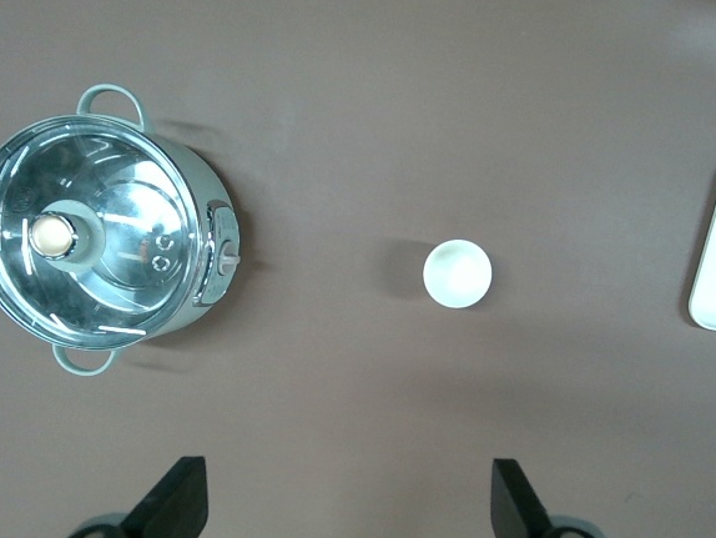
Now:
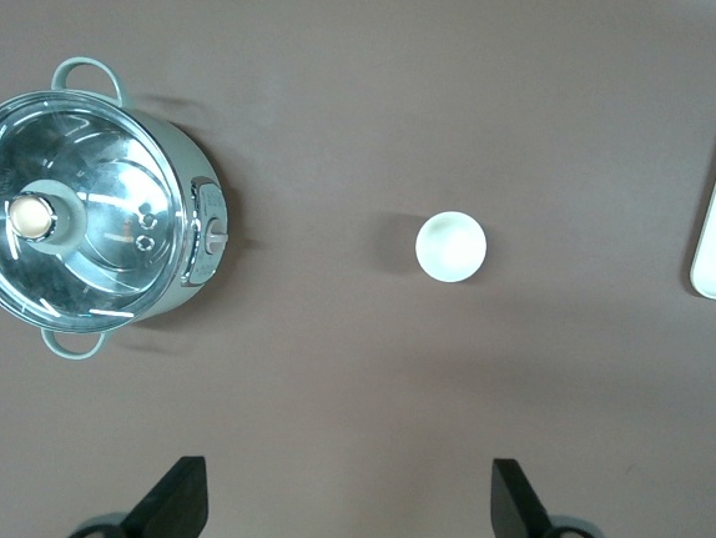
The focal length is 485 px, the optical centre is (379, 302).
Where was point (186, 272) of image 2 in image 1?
[198, 292]
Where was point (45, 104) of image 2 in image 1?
[70, 127]
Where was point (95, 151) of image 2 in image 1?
[113, 172]
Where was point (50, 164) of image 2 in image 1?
[68, 183]
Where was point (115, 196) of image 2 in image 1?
[130, 216]
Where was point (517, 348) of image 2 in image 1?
[519, 374]
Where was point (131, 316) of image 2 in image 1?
[144, 334]
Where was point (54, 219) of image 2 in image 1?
[74, 238]
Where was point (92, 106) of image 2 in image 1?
[115, 131]
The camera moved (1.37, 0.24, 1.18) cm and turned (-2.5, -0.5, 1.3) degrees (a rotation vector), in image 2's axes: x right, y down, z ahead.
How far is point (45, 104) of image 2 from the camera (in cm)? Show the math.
In image 1: (70, 127)
Lens distortion: small
Corrected for the turn = (70, 127) rotated by (2.5, 0.5, -1.3) degrees = (67, 111)
Parallax in x = 67 − 45 = 22 px
Pixels from centre = 67 − 379 = -312 px
Depth = (focal length × move right − pixels from centre × move ahead) / parallax = (485 × 1.37 − (-312) × 1.18) / 22 = (664.45 − (-368.16)) / 22 = 1032.61 / 22 = 46.9 cm
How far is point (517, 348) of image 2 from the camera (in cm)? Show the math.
In image 1: (519, 374)
Lens distortion: small
Corrected for the turn = (519, 374) rotated by (2.5, 0.5, -1.3) degrees = (524, 349)
Parallax in x = 524 − 517 = 7 px, too small to triangulate
Estimated depth ≈ 63.4 cm
